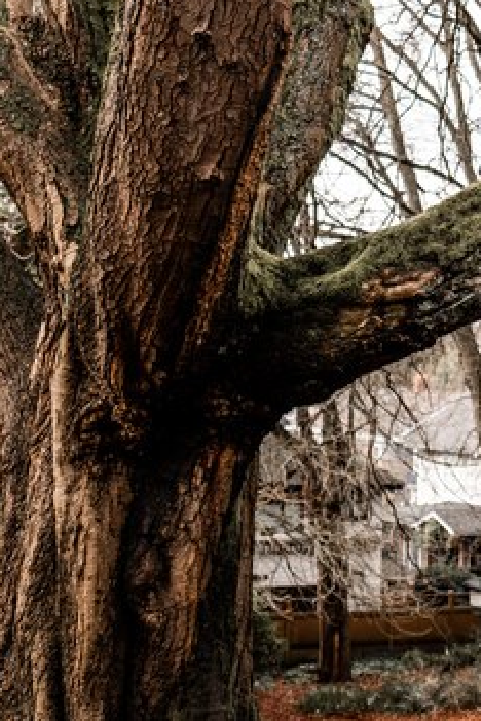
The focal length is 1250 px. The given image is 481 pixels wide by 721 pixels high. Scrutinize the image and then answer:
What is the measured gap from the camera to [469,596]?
30.2m

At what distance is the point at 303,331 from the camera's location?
4.15m

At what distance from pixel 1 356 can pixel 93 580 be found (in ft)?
3.19

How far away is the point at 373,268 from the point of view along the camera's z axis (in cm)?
409

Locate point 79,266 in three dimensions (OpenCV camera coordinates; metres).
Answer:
(-0.52, -0.31, 4.02)

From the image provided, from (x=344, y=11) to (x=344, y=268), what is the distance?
139cm

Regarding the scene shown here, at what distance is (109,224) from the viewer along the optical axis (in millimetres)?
3736

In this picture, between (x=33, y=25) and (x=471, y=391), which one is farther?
(x=471, y=391)

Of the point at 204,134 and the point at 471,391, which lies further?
the point at 471,391

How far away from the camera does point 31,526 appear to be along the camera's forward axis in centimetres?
465

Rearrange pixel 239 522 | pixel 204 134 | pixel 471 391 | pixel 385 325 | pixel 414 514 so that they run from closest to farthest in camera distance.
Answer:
pixel 204 134
pixel 385 325
pixel 239 522
pixel 471 391
pixel 414 514

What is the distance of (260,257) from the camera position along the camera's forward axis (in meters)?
4.31

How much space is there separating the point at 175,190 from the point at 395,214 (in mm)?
11420

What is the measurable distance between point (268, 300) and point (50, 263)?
0.77 metres

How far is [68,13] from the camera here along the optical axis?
464 centimetres

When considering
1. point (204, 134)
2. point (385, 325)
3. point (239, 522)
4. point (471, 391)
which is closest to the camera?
point (204, 134)

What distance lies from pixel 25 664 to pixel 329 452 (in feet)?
34.6

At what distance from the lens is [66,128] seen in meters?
4.49

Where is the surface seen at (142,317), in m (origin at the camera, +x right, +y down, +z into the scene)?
(-0.30, -0.14, 3.89)

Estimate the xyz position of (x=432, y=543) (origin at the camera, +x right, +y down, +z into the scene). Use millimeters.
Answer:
(3351, 3170, 22079)

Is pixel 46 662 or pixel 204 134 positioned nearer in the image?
pixel 204 134

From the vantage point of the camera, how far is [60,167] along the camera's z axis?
4.34 metres

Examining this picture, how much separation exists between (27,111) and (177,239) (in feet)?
3.51
